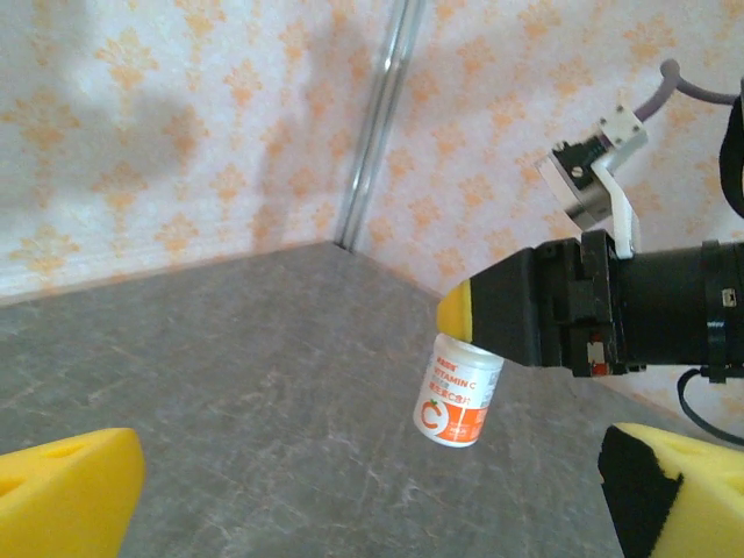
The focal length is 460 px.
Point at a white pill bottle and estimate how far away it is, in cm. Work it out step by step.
Location: (460, 377)
Edge pixels: (423, 382), (487, 404)
Apparent size = sqrt((487 - 423)^2 + (404 - 382)^2) = 68 px
Actual size: about 4.1 cm
Distance = focal length * actual size / apparent size = 460 * 4.1 / 68 = 27.7 cm
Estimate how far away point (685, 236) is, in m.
0.575
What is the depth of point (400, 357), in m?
0.511
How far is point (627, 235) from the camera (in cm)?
22.1
